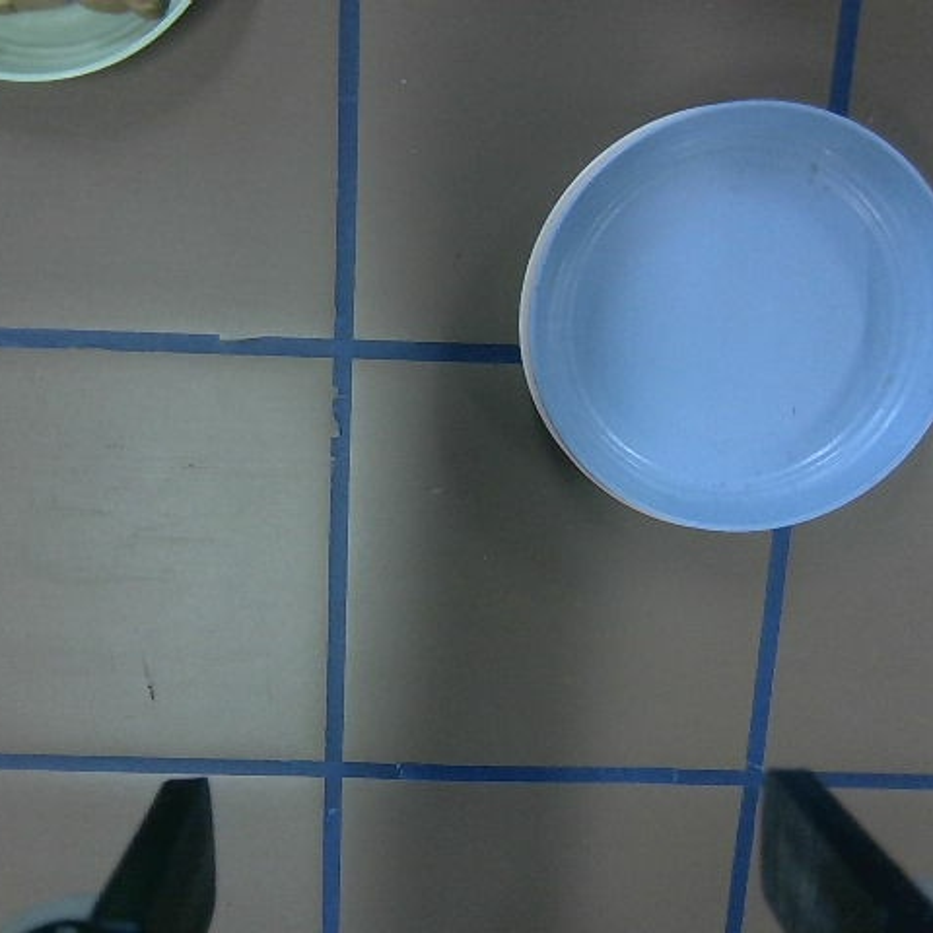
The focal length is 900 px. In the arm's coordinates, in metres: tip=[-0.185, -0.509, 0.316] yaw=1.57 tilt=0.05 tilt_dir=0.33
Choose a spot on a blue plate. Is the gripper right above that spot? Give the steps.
Blue plate: at (741, 321)
Spot straight below the gripper: (428, 480)
Error right in the picture ~ 0.162 m
Error up in the picture ~ 0.080 m
Picture right, in the arm's axes = (cos(yaw), sin(yaw)) = (cos(1.57), sin(1.57)) = (0.001, 1.000)
Picture up, in the arm's axes = (-sin(yaw), cos(yaw)) = (-1.000, 0.001)
Move = error right * picture right + error up * picture up = 0.162 * (0.001, 1.000) + 0.080 * (-1.000, 0.001) = (-0.080, 0.162) m
Goal = tip + move = (-0.185, -0.509) + (-0.080, 0.162) = (-0.265, -0.347) m
Distance to move = sqrt((-0.080)**2 + 0.162**2) = 0.181 m
Lined up (within 0.02 m)? 0.181 >= 0.02, so no
